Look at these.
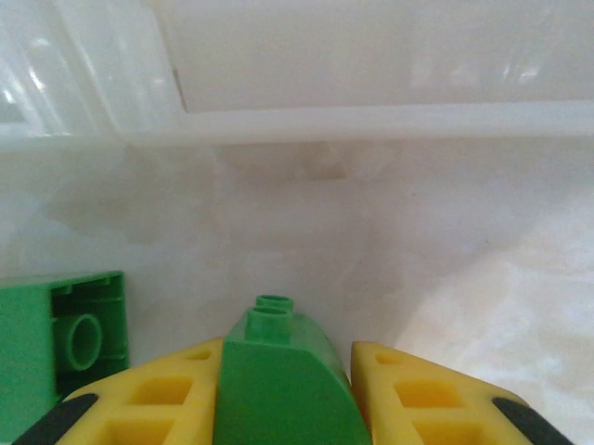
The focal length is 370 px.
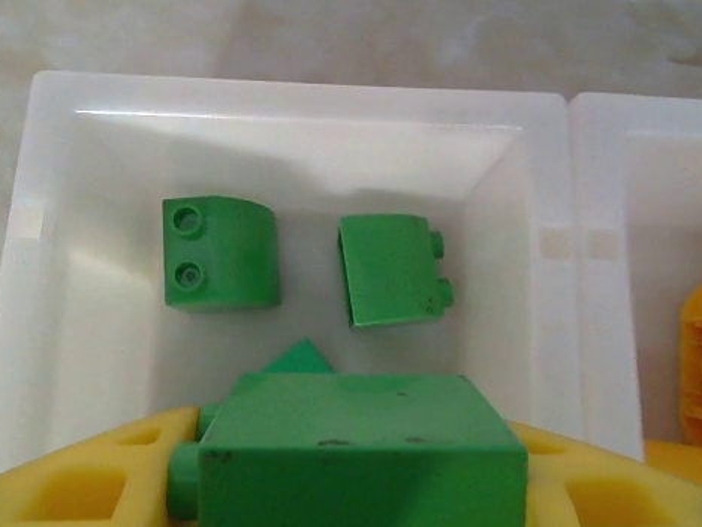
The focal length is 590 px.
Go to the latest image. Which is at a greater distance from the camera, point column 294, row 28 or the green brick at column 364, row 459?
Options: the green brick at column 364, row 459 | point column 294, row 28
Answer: point column 294, row 28
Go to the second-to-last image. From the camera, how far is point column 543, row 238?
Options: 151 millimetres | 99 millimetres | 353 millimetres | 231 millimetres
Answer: 99 millimetres
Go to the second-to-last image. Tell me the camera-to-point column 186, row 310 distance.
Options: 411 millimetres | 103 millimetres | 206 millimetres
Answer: 103 millimetres
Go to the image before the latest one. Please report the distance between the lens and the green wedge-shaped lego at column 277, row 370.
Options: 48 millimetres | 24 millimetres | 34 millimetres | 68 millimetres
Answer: 68 millimetres
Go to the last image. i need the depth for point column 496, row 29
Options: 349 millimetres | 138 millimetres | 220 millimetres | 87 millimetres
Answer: 220 millimetres
